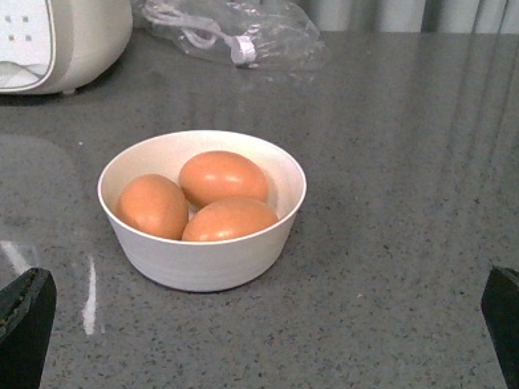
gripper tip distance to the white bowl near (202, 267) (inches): 6.9
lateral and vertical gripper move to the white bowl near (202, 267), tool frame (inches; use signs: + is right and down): (-0.6, 4.4)
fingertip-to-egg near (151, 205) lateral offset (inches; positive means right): -1.7
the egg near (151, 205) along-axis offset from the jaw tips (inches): 6.7
